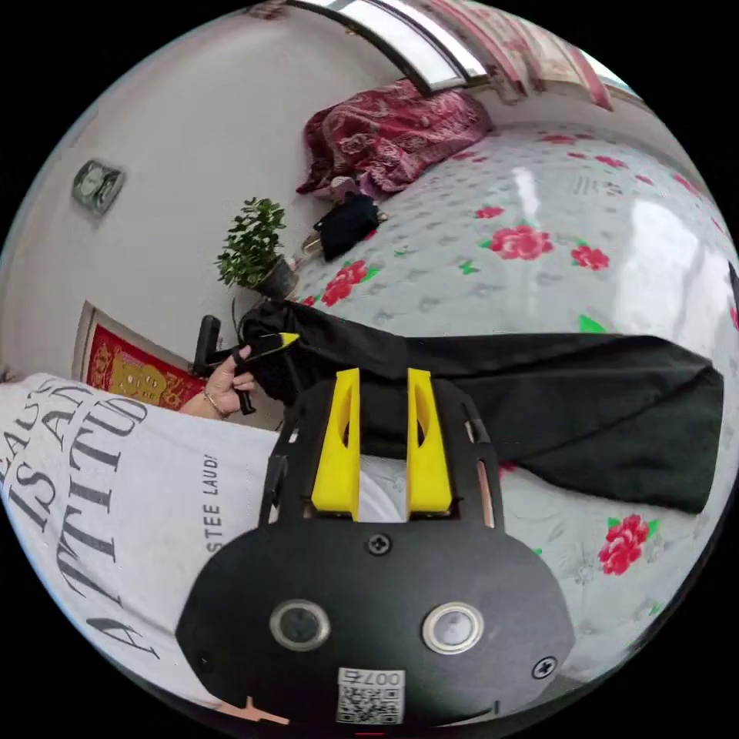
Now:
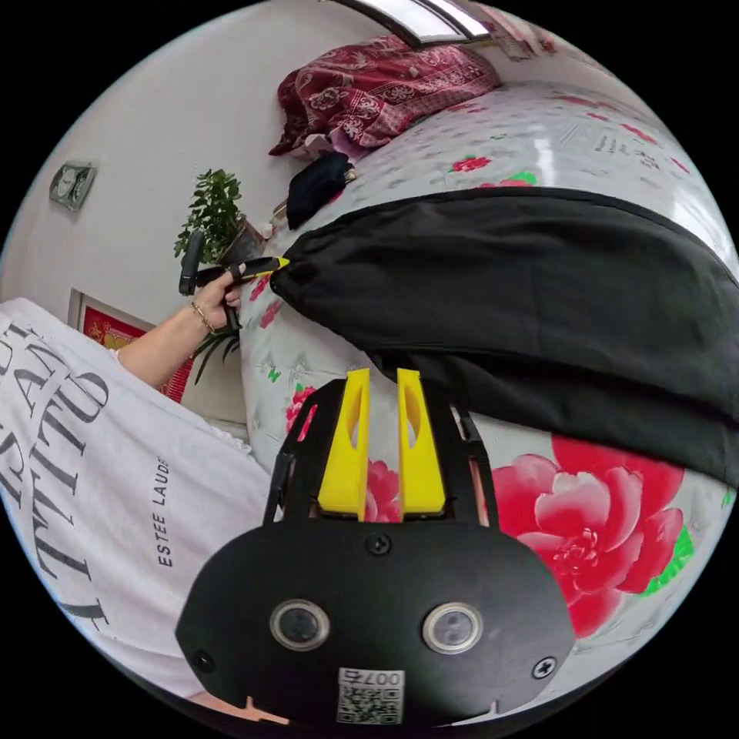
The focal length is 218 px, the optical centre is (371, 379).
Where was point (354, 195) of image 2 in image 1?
[392, 233]
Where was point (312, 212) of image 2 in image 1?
[349, 245]
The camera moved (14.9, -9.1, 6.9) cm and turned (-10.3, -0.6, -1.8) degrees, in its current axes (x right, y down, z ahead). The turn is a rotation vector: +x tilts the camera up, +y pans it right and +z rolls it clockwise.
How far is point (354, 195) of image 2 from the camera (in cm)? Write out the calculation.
Match in image 1: (392, 233)
Lens distortion: too large to triangulate
Depth: about 50.2 cm
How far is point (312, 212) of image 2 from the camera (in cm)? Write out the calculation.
Match in image 1: (349, 245)
Lens distortion: too large to triangulate
Depth: about 63.2 cm
